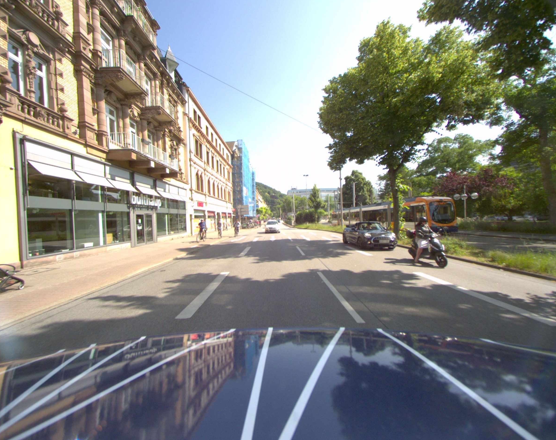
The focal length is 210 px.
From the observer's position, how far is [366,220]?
3041 cm

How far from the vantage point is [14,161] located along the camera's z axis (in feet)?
22.8

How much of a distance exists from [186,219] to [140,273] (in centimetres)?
1430

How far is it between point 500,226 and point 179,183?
93.3ft

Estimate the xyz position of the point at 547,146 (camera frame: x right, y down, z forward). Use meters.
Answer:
(21.42, -5.87, 17.73)

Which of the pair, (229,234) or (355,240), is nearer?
(355,240)

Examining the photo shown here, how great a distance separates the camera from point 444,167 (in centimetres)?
4880

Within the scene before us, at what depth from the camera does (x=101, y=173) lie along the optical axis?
34.4 ft

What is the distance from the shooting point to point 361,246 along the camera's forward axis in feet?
35.2

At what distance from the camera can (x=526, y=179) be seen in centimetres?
3286

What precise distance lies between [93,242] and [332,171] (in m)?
14.3

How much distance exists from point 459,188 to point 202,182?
3517cm

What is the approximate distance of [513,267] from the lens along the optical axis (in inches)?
252

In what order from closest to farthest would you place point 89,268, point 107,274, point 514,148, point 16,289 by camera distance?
1. point 16,289
2. point 107,274
3. point 89,268
4. point 514,148

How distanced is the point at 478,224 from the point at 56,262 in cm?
3040

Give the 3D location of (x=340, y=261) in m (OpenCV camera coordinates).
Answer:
(2.41, 1.60, 8.35)

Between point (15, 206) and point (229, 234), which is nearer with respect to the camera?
point (15, 206)

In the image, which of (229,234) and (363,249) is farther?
(229,234)

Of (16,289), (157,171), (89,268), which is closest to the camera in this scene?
(16,289)

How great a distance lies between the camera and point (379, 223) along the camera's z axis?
2543cm

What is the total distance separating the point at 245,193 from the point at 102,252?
4235 centimetres

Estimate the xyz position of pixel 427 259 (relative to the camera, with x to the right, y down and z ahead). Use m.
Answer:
(5.04, 1.34, 7.36)

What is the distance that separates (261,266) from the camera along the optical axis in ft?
25.5
